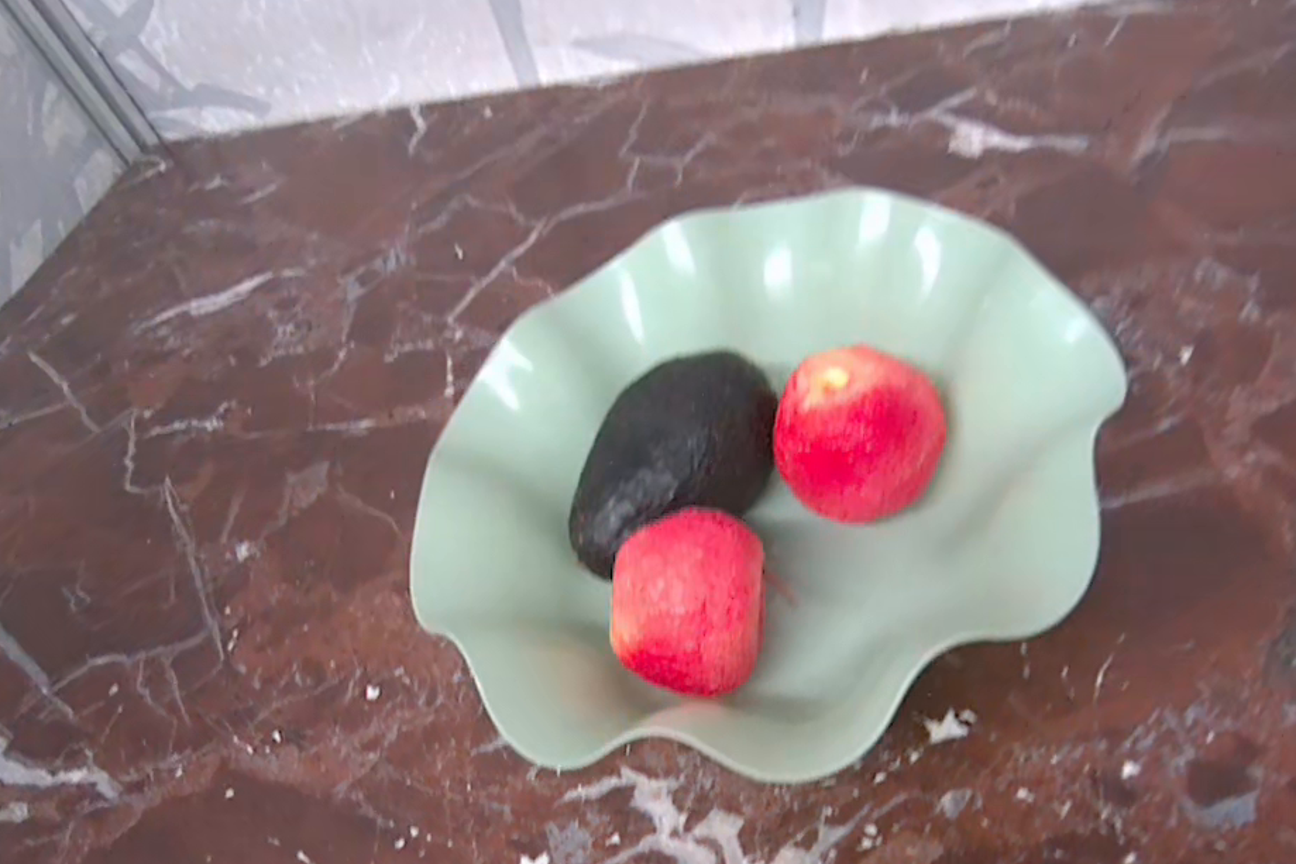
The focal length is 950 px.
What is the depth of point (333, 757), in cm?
36.7
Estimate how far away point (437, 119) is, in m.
0.648
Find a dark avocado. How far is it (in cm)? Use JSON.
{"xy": [681, 450], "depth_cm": 32.7}
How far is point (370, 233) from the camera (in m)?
0.591
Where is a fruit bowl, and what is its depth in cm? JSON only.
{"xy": [784, 279], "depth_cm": 36.9}
